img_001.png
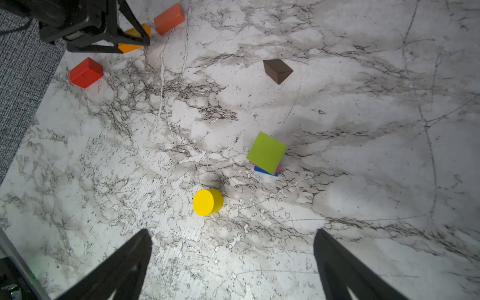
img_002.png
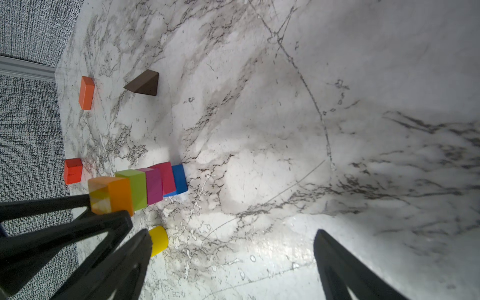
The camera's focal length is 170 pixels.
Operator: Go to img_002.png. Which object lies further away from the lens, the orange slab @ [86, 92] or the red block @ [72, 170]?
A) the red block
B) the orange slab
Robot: A
